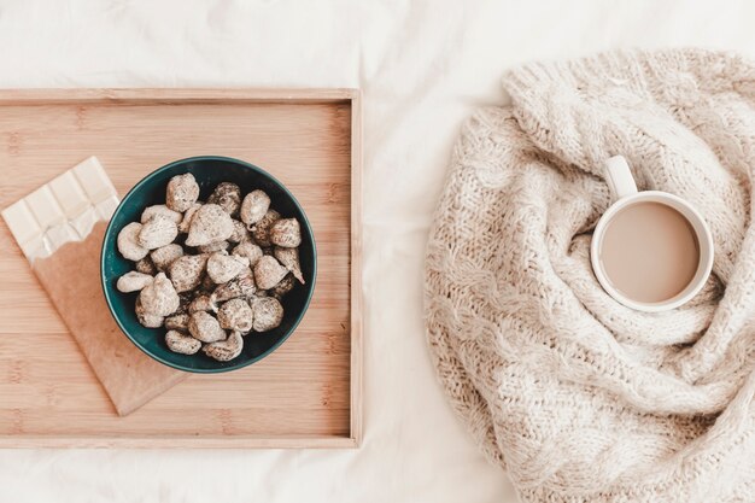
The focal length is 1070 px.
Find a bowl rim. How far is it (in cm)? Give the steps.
Location: (223, 368)
Edge pixels: (192, 158), (223, 370)
Size in the image = sqrt((223 - 192)**2 + (370 - 158)**2) = 214 px
Actual size ~ 15.0 cm
Distance = focal length * actual size / size in the image = 1070 * 15.0 / 214 = 75.0 cm
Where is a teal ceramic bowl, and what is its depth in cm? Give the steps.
Location: (206, 183)
Edge pixels: (187, 369), (221, 157)
Size in the image = sqrt((221 - 187)**2 + (369 - 157)**2) = 215 px
Actual size ~ 15.1 cm
Distance = focal length * actual size / size in the image = 1070 * 15.1 / 215 = 75.1 cm
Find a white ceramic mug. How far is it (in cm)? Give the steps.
Location: (665, 198)
Edge pixels: (608, 159), (688, 300)
Size in the image = sqrt((688 - 608)**2 + (300 - 159)**2) = 162 px
Actual size ~ 11.2 cm
Distance = focal length * actual size / size in the image = 1070 * 11.2 / 162 = 74.0 cm
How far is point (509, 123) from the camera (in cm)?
81.1
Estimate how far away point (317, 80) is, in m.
0.83
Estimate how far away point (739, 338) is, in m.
0.76
